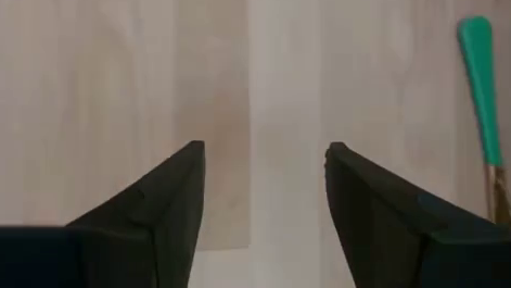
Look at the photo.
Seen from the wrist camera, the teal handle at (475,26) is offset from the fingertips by 15.4 cm right.
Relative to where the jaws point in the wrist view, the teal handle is 1.6 cm up.
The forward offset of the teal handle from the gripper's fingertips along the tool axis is 14.1 cm.
